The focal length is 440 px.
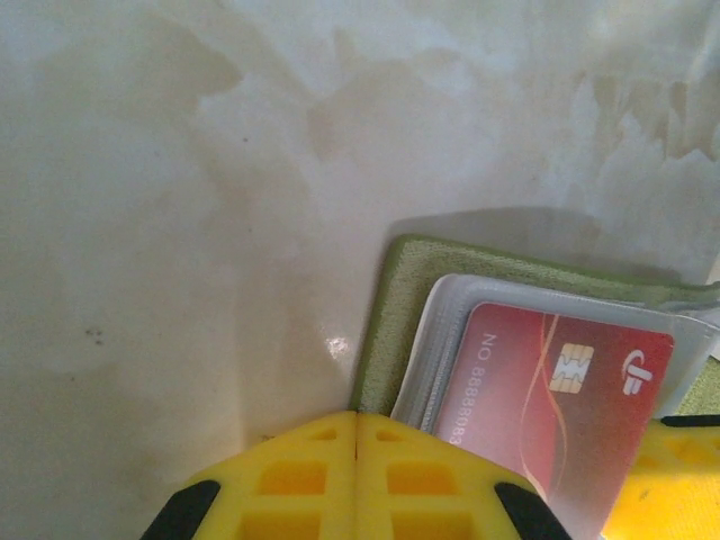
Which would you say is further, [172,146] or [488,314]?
[488,314]

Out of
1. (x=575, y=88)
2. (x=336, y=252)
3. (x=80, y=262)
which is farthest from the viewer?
(x=575, y=88)

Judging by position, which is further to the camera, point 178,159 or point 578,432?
point 578,432

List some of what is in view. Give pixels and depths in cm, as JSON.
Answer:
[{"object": "card holder", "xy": [394, 325], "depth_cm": 9.0}, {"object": "red credit card", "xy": [551, 405], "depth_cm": 9.9}]

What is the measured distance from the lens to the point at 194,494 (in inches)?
2.43

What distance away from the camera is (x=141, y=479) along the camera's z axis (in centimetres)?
7.3

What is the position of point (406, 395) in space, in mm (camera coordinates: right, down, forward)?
(11, 26, 93)

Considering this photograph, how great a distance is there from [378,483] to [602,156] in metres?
0.099

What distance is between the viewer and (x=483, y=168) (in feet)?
0.305

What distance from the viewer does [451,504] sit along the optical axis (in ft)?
0.197

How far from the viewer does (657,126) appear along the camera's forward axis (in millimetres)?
123

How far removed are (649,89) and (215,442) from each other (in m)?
0.135

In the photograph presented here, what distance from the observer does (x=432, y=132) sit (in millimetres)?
83

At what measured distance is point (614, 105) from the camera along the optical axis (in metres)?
0.110

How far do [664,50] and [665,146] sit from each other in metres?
0.028

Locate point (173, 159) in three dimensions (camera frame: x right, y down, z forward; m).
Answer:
(-0.025, -0.016, 0.062)

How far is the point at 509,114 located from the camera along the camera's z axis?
0.302ft

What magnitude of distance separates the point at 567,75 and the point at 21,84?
0.101m
